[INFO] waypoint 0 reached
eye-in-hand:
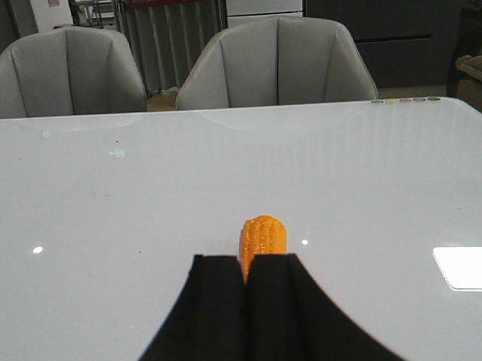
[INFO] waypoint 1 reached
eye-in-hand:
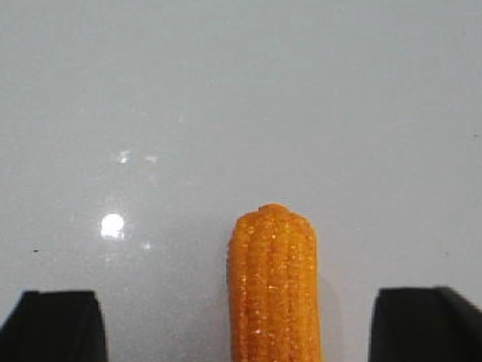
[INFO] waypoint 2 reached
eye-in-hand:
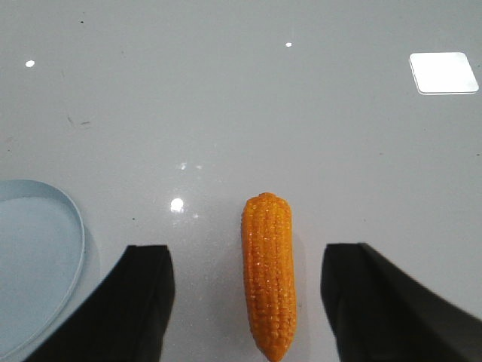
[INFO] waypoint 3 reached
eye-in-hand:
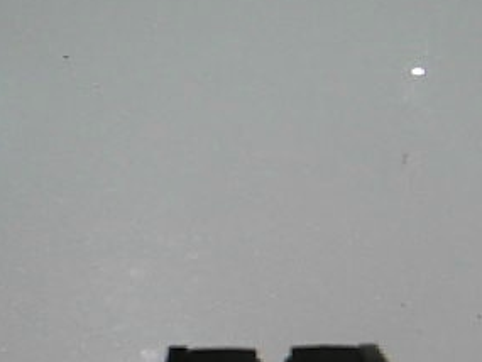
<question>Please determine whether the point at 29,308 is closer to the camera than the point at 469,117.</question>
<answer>Yes.</answer>
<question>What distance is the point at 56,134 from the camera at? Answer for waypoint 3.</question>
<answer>378 millimetres.</answer>
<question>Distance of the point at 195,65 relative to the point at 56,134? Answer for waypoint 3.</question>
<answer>75 millimetres.</answer>
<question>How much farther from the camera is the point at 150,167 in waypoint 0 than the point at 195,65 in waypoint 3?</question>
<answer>246 millimetres.</answer>
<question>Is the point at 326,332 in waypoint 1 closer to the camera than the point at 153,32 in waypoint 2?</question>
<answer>Yes.</answer>
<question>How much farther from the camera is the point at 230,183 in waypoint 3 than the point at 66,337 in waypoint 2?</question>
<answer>263 millimetres.</answer>
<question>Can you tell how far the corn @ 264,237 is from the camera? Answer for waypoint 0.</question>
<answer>379 millimetres.</answer>
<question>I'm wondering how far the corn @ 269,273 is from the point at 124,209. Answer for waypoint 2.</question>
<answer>178 millimetres.</answer>
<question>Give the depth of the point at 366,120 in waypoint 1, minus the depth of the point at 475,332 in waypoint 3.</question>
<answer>154 millimetres.</answer>
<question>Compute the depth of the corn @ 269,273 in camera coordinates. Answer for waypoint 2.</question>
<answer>298 millimetres.</answer>
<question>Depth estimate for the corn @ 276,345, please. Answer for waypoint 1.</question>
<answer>303 millimetres.</answer>
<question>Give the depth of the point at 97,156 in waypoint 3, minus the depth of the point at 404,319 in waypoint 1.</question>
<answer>258 millimetres.</answer>
